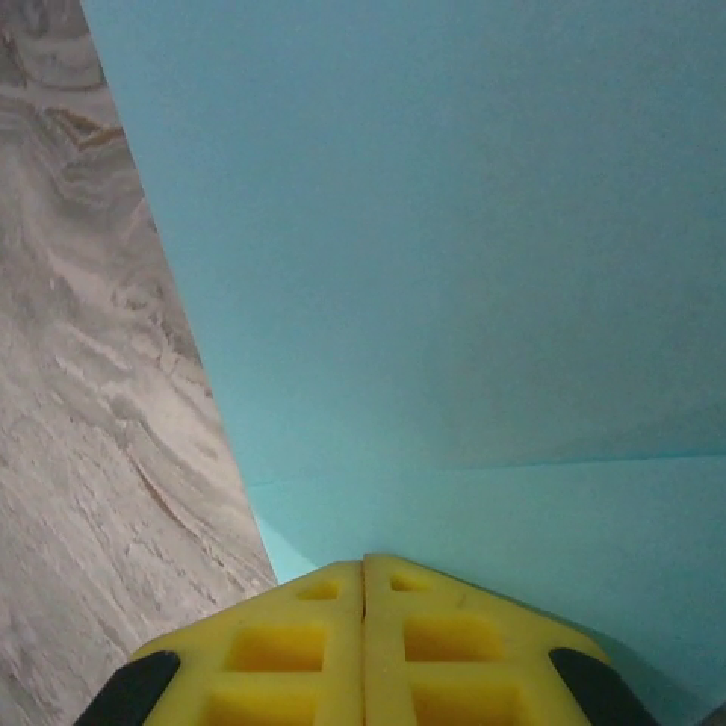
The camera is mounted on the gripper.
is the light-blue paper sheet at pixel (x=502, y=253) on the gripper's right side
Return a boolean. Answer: true
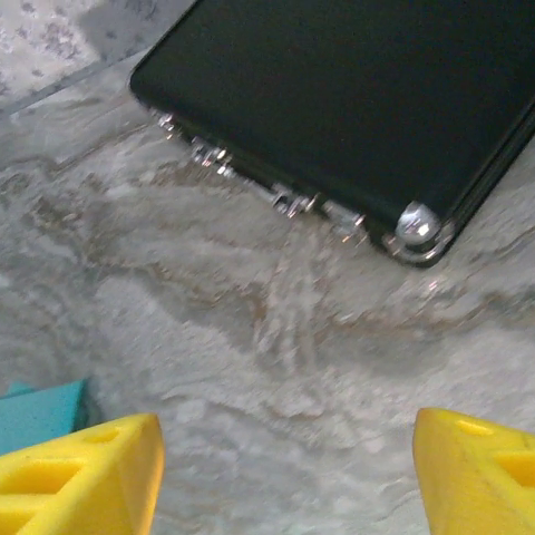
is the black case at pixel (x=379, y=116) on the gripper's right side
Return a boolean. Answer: true
